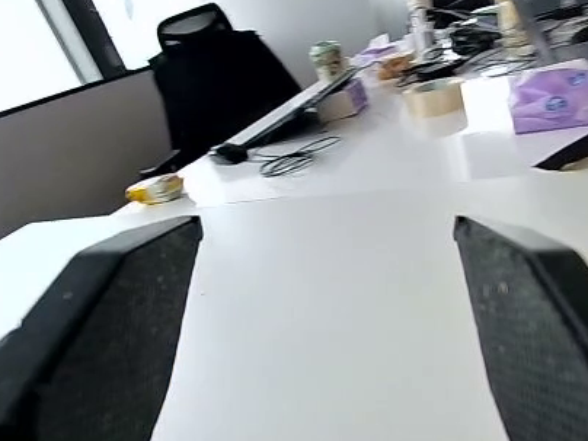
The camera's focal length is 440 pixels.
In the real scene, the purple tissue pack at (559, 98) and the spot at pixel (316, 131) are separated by 19.5 inches, point to point.
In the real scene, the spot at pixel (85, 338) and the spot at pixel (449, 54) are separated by 49.4 inches, point to point.
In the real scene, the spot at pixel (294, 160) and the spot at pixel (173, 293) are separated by 28.2 inches, point to point.
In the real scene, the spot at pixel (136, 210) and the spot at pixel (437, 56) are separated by 33.4 inches, point to point.
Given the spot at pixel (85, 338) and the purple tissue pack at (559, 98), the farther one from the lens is the purple tissue pack at (559, 98).
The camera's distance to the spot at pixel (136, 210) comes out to 33.7 inches.
